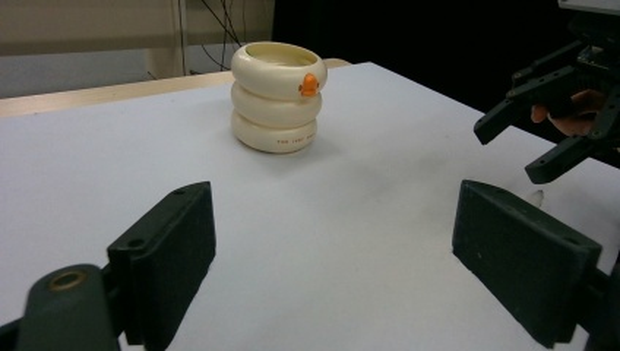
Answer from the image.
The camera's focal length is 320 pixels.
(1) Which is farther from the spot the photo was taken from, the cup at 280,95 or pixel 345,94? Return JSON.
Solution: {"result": "pixel 345,94"}
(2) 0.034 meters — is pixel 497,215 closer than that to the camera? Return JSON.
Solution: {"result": false}
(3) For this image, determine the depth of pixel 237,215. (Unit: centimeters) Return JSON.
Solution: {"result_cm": 27.7}
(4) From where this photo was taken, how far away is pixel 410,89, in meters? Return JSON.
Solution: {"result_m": 0.609}
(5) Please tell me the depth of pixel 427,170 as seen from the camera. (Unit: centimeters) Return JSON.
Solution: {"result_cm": 38.5}
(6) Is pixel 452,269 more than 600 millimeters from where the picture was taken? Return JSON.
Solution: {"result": false}
